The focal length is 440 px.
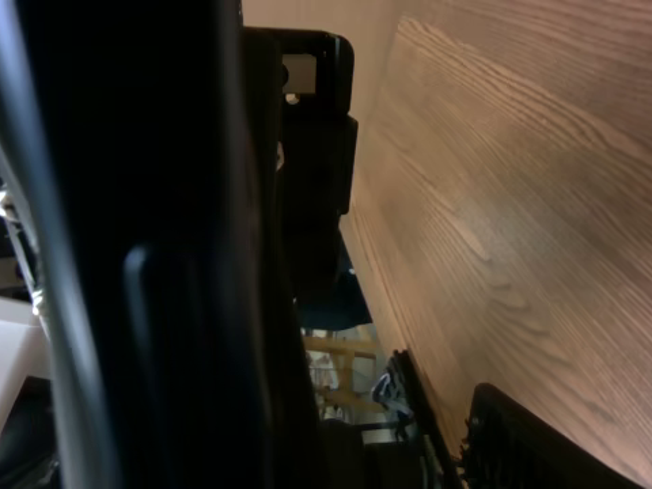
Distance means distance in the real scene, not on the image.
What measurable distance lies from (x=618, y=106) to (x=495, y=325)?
215 mm

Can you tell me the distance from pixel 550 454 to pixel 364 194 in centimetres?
73.8

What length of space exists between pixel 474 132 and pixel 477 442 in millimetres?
443

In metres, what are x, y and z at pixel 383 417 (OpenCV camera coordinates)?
(0.070, 0.208, 0.529)

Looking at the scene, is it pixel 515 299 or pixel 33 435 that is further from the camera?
pixel 515 299

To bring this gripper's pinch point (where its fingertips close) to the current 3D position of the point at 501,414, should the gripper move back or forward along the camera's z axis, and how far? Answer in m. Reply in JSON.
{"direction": "back", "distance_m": 0.017}

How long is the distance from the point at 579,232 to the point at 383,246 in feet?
1.23

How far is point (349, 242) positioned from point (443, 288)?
0.35 meters

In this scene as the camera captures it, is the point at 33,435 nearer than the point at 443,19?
Yes

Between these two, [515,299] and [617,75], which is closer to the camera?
[617,75]

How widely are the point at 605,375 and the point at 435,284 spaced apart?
242 mm

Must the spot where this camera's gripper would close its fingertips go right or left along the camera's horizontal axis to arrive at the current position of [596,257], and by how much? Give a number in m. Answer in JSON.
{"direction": "right", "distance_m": 0.198}

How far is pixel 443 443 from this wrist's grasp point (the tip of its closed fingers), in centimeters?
45.0

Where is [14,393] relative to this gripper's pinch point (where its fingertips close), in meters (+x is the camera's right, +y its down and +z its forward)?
(-0.186, 0.054, 0.167)

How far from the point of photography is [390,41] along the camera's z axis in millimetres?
723

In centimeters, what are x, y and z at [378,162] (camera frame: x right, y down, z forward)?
(8.8, -13.8, 73.8)

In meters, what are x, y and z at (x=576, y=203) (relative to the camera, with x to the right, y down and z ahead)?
(0.195, -0.032, 0.340)

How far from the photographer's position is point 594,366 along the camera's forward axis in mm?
317

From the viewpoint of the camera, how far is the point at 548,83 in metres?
0.38

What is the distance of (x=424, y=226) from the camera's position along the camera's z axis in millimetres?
573

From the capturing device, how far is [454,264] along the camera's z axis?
19.71 inches

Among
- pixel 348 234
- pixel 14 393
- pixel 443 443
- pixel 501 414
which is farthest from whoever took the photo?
pixel 348 234

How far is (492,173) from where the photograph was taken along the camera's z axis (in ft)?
1.46

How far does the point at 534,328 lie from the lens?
37.4cm

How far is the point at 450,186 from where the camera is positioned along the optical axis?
51.9 cm

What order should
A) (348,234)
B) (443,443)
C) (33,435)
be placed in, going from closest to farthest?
(33,435)
(443,443)
(348,234)

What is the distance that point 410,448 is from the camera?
0.47 meters
